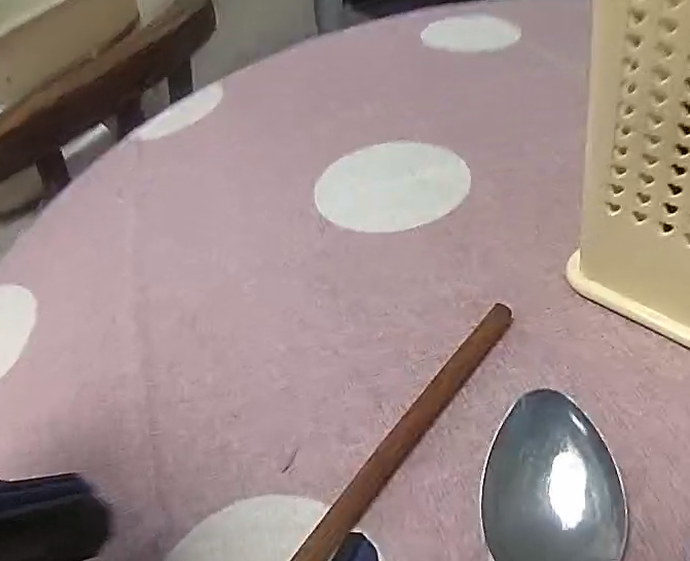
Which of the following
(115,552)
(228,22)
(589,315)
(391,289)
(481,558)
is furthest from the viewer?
(228,22)

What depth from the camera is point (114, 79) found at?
445mm

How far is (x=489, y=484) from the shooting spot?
14.6cm

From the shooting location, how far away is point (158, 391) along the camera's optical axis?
0.21 m

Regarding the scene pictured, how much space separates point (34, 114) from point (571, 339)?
1.306 ft

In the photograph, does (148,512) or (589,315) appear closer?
(148,512)

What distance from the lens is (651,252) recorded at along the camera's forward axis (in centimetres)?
17.6

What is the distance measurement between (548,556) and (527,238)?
0.13 m

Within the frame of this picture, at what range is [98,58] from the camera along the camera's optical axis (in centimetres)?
46.8

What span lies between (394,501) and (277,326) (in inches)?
3.22

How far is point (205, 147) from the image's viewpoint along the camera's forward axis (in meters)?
0.34

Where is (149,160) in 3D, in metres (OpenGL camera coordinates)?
(-0.111, 0.068, -0.339)

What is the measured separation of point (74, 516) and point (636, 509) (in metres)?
0.15

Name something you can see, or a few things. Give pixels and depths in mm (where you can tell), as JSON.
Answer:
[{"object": "cream pot", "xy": [23, 25]}, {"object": "wooden stool", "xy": [115, 76], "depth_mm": 445}]

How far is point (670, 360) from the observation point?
179mm

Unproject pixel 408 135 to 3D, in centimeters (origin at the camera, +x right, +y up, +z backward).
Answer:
(2.9, 7.2, -30.8)

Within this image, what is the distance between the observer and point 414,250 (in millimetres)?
240

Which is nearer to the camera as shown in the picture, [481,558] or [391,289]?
[481,558]
